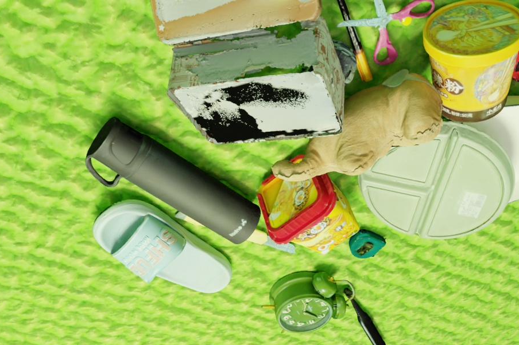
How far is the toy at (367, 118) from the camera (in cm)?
67.4
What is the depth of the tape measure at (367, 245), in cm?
89.9
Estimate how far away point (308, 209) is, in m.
0.720
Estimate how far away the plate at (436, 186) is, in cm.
78.4
